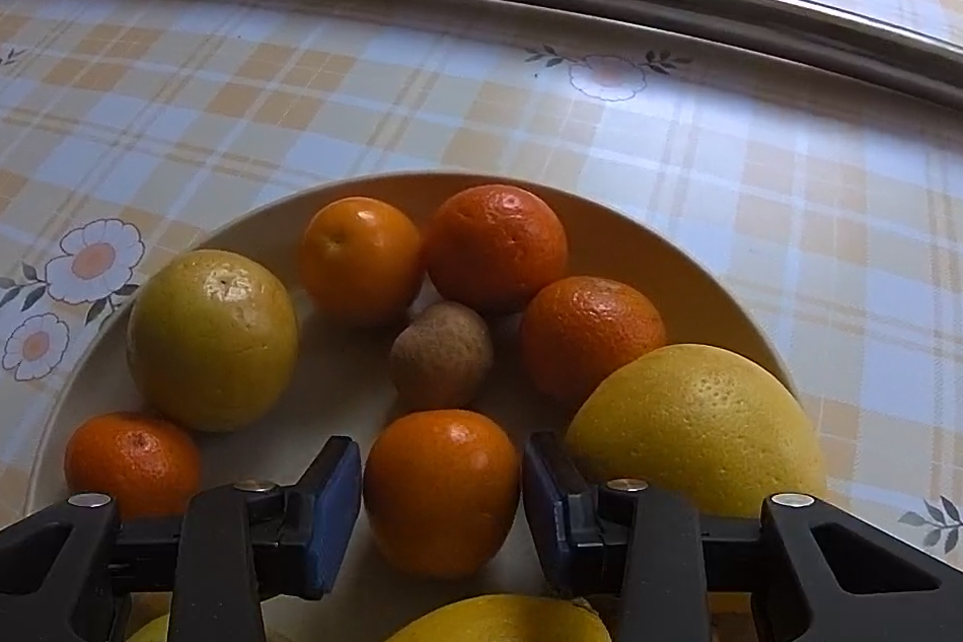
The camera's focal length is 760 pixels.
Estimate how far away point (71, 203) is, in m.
0.27
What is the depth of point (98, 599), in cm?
7.2
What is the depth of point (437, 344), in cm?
18.8
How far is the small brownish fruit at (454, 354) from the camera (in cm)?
19.4
